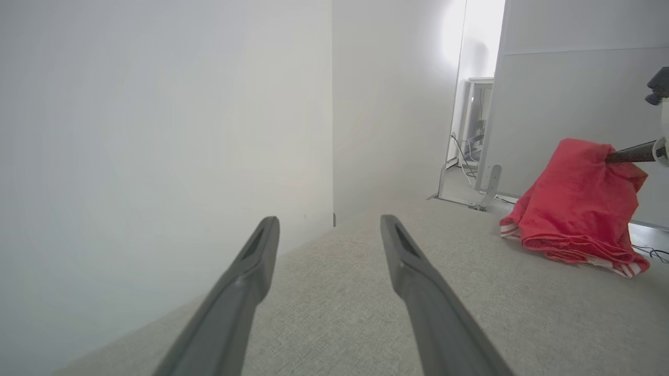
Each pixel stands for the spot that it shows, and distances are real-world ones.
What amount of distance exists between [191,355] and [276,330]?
0.21m

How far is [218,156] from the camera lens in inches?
16.31

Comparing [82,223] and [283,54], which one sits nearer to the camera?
[82,223]

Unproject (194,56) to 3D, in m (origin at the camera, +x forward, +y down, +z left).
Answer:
(0.353, -0.170, 0.196)

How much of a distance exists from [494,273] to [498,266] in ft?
0.06

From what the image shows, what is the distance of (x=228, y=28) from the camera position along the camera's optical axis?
1.233ft

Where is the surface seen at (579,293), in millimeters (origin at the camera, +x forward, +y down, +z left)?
(262, 125, -264)

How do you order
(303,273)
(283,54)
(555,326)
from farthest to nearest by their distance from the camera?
1. (283,54)
2. (303,273)
3. (555,326)

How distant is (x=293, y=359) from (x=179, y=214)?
285mm

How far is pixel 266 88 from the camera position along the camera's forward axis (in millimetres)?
456

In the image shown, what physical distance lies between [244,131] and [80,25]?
0.23m

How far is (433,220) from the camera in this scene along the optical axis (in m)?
0.45

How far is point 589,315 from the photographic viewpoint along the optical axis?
0.766 ft

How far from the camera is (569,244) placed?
33.4cm

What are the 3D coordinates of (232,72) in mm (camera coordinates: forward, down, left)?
(402, -167, 161)

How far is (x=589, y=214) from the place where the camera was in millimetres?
336

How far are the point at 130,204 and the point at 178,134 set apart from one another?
0.372 feet

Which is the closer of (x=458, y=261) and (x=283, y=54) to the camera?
(x=458, y=261)

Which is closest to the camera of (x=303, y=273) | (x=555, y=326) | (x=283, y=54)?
(x=555, y=326)

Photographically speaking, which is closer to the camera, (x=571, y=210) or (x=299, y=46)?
(x=571, y=210)

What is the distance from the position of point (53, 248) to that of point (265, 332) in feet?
0.91

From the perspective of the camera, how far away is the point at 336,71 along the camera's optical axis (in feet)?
1.93

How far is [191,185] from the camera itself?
389 mm
